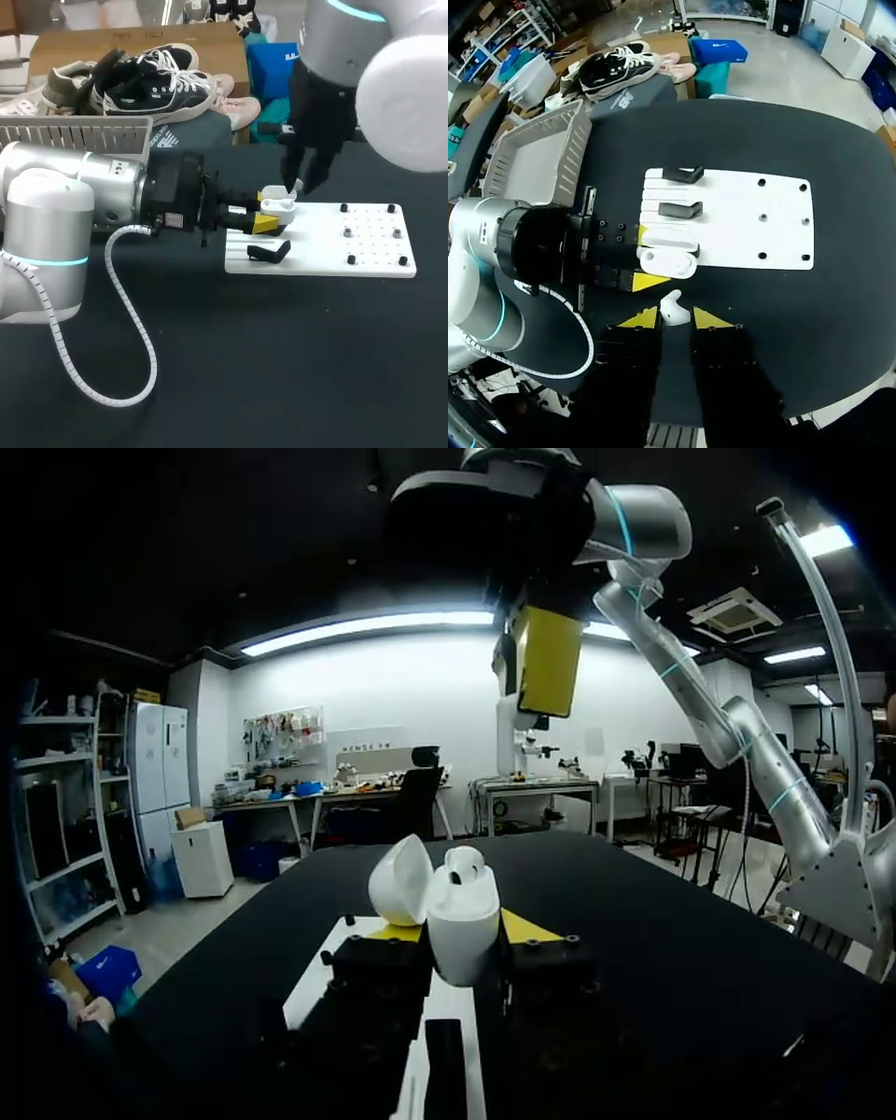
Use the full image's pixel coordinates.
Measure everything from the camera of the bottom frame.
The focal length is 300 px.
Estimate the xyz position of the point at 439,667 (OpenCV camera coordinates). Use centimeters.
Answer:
(-32.5, -144.1, 299.0)

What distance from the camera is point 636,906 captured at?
0.322 m

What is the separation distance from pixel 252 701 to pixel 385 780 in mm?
2155

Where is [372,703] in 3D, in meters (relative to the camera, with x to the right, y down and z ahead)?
(-1.031, -1.049, 2.958)

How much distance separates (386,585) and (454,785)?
2304mm

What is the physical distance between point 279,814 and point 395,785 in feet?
4.816

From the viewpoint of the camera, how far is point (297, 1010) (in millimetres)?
162

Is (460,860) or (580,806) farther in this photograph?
(580,806)

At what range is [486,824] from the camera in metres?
2.473

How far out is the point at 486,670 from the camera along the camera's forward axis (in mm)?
3028

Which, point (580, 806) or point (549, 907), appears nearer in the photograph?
point (549, 907)

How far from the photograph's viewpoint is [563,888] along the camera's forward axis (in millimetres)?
409

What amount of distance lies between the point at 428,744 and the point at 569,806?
163.8cm

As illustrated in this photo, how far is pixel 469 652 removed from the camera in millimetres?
3003

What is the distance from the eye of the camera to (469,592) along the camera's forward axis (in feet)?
8.162

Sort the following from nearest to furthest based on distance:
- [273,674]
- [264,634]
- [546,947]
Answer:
[546,947] → [264,634] → [273,674]

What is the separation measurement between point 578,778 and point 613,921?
7.369ft

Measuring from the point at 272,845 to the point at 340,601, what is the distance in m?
2.572

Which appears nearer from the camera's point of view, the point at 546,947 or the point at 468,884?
the point at 546,947

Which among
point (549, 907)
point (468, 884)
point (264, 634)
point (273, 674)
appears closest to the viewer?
point (468, 884)

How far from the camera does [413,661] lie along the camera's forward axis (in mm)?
2964

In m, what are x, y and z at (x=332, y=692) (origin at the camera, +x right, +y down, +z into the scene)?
(-1.523, -1.212, 2.903)

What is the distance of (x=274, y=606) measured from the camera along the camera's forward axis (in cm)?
220.0
